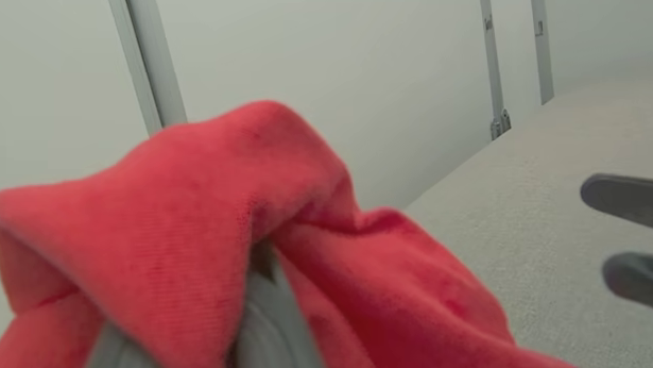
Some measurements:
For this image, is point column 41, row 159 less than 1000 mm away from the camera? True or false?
true
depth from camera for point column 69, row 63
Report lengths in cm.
Around 62.6 cm.
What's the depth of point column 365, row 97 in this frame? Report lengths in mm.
It's roughly 1136 mm from the lens.
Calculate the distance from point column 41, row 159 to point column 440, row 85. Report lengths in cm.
Close to 101.9 cm.
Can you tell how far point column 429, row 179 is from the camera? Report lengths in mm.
Looks like 1368 mm.
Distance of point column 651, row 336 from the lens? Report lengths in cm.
Estimated at 43.6 cm.
